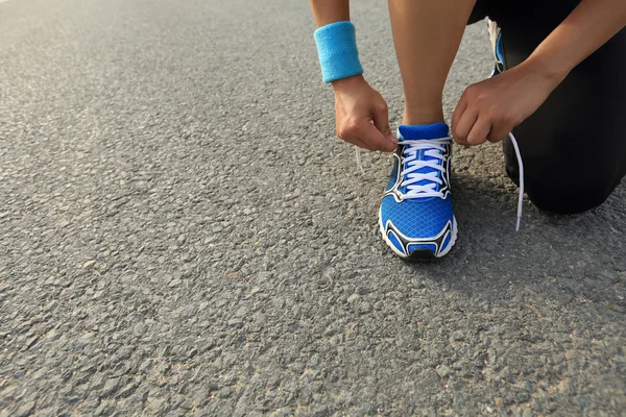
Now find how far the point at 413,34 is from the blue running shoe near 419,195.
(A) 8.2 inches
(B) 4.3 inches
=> (A)
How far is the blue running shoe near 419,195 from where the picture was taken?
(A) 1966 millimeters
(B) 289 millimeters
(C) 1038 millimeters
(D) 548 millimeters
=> (C)
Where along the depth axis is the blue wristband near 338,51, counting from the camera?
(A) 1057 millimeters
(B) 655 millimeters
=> (A)
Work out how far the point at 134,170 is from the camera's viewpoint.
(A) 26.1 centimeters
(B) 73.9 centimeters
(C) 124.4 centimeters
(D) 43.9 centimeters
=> (C)
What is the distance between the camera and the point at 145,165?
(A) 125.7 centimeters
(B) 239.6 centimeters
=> (A)
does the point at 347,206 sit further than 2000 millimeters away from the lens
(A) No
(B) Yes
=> (A)
